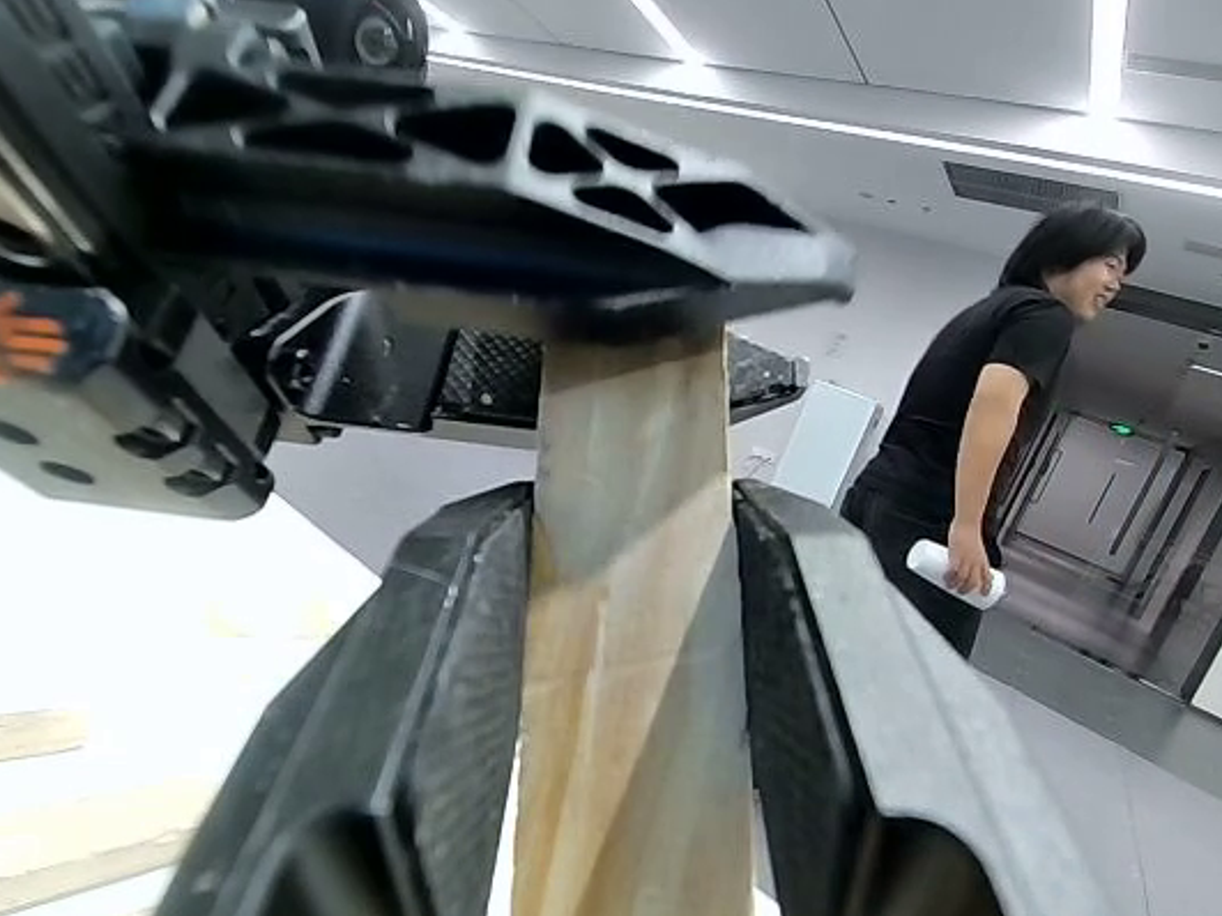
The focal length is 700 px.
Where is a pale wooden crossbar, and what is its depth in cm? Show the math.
Location: (624, 765)
Edges: (528, 646), (737, 646)
Apparent size = 737 - 528 = 209 px
Real size: about 2.7 cm
Depth = focal length * real size / apparent size = 700 * 2.7 / 209 = 9.0 cm
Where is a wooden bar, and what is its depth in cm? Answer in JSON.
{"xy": [624, 627], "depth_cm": 9.2}
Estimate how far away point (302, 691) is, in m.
0.061
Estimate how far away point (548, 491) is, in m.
0.096
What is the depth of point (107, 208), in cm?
8.7
